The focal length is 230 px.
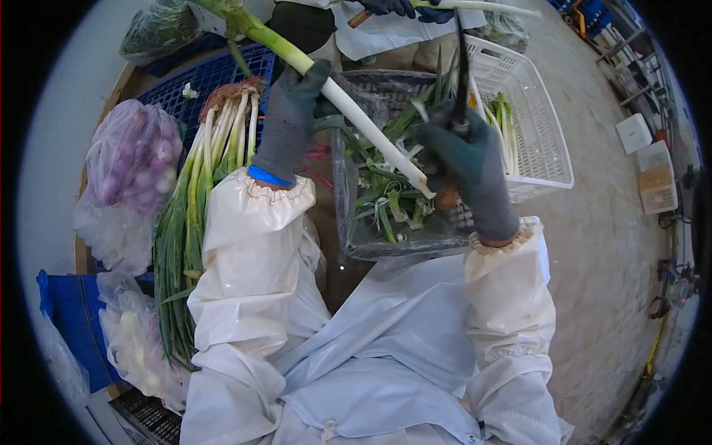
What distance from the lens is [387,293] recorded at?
0.503 metres

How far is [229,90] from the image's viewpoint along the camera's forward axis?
0.562m

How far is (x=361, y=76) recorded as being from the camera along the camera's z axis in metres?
0.524

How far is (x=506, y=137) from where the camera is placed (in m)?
0.795

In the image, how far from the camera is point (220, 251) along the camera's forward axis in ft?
0.696

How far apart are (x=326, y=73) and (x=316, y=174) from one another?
0.625 meters

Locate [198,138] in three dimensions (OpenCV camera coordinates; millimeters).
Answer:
(-548, -289, 573)

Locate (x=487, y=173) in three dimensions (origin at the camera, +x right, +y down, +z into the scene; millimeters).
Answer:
(118, -49, 189)

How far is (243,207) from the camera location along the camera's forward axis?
0.197 metres

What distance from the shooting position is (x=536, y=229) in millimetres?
199

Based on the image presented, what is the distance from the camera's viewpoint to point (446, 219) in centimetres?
61.0

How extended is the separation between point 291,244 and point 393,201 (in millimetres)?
456

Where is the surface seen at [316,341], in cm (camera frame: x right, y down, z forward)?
(-8.1, 20.5, 35.9)

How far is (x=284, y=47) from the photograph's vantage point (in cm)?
19.9

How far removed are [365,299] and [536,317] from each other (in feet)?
1.120
